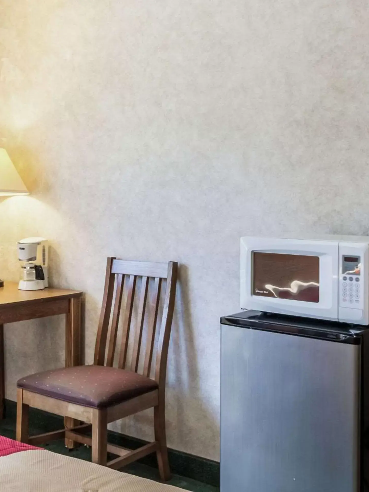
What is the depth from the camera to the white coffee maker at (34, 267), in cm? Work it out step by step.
Edges: (32, 237), (33, 290)
Real size across the view ≈ 29.3 cm
Apparent size = √((33 − 32)² + (290 − 237)²) = 53 px
Focal length ≈ 630 px
Depth = focal length × real size ÷ apparent size = 630 × 29.3 ÷ 53 = 348.3 cm
